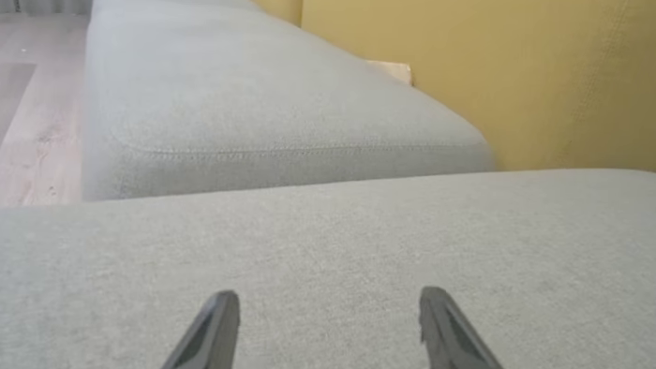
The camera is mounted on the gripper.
Input: Do you think the point at (574, 108) or the point at (651, 231) is closer to the camera? Use a full sentence.
Output: Between the point at (574, 108) and the point at (651, 231), the one more in the foreground is the point at (651, 231).
Input: Determine the additional camera distance of the point at (582, 250) over the point at (456, 289). Use a full sentence.
Output: The distance from the camera to the point at (582, 250) exceeds that to the point at (456, 289) by 64 mm.
Input: Depth to the point at (612, 239), please. Use a full sentence.
Output: The camera sees the point at (612, 239) at a depth of 335 mm.
Input: Looking at this photo, is the point at (229, 40) or the point at (480, 249) farther from where the picture was taken? Use a full sentence.
Output: Depth comparison of the point at (229, 40) and the point at (480, 249): the farther is the point at (229, 40).
Input: What's the as-the-crow-flies distance from the point at (456, 289) to the point at (651, 231)? Use a full sentence.
Output: Measured point to point, the point at (456, 289) and the point at (651, 231) are 224 mm apart.
